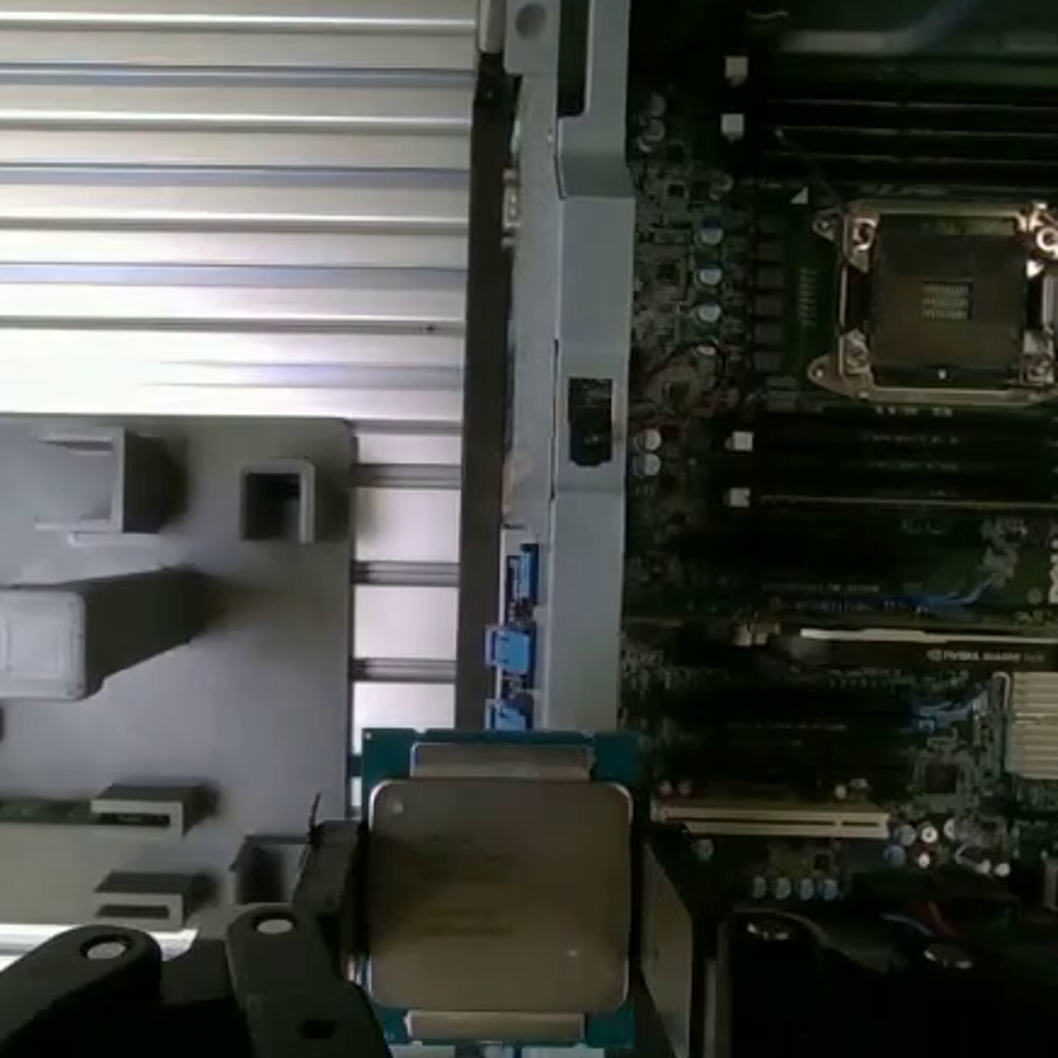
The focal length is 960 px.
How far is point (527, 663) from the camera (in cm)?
24.3
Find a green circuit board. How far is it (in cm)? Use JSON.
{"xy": [792, 503], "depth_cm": 36.0}
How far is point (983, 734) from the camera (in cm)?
36.8
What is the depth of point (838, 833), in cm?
35.4
